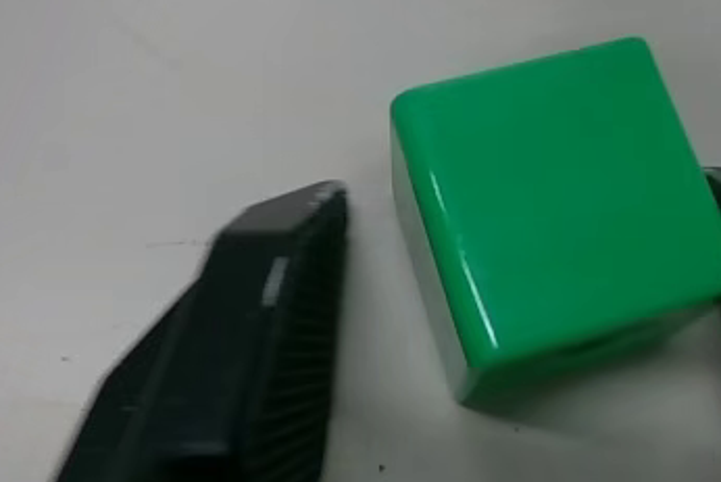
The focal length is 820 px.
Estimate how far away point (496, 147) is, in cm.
8.3
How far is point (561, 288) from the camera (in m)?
0.078
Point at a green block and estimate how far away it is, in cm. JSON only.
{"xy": [561, 203], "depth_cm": 8.1}
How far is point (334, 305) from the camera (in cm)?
9.3
